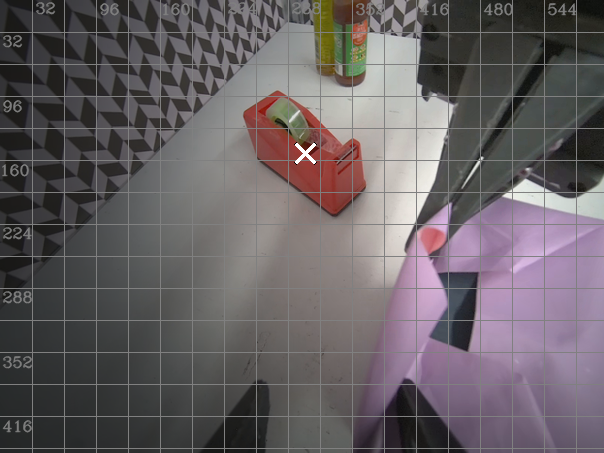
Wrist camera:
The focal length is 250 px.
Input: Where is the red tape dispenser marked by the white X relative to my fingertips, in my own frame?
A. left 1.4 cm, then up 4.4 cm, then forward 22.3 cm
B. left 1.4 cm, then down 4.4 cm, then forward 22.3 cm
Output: A.
